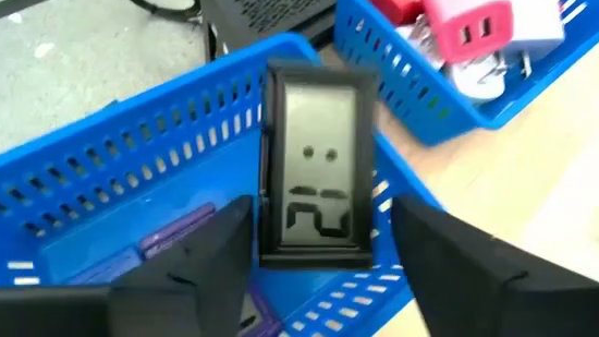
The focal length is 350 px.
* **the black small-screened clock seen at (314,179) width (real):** 2.9 centimeters
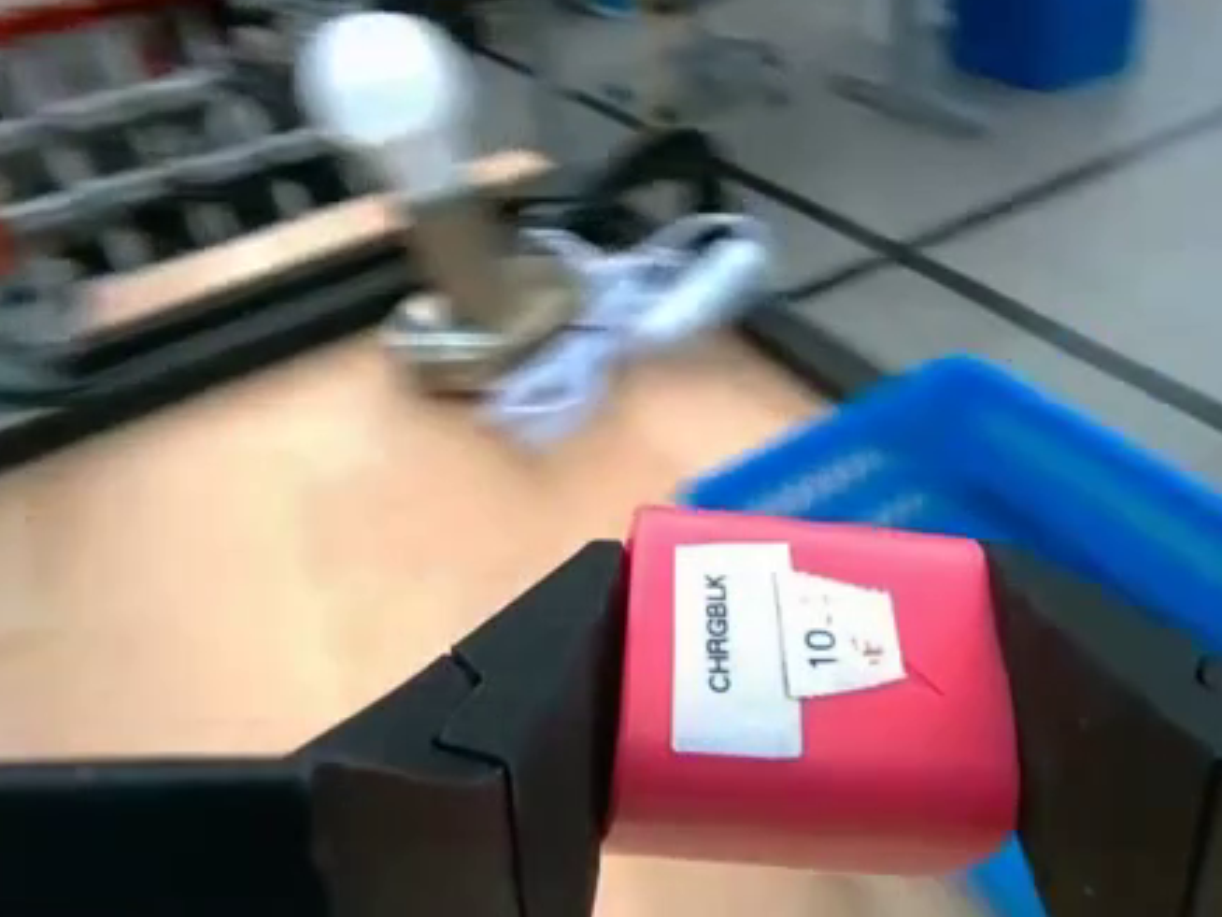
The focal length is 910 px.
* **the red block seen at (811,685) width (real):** 3.7 centimeters
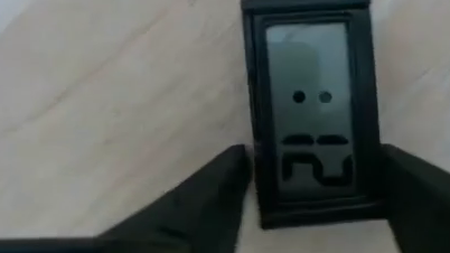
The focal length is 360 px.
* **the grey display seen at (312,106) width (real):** 2.0 centimeters
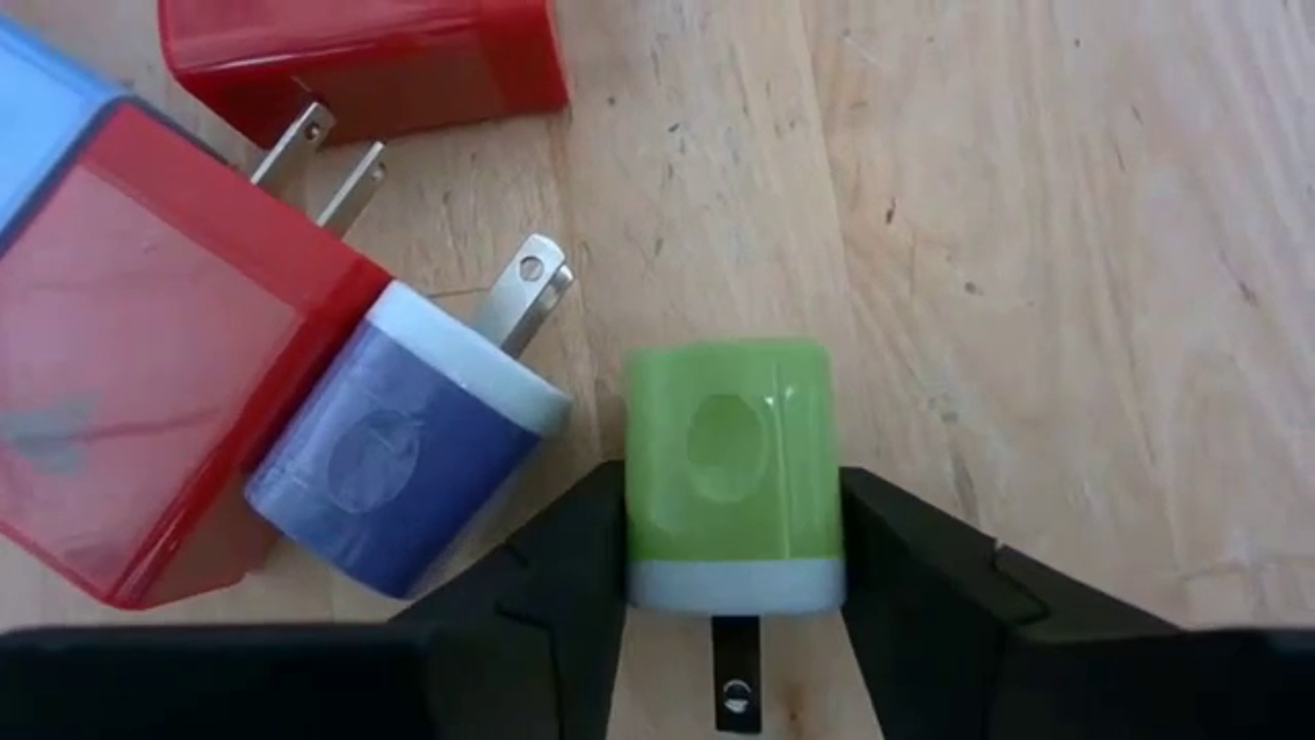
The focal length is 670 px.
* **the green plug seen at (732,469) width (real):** 2.8 centimeters
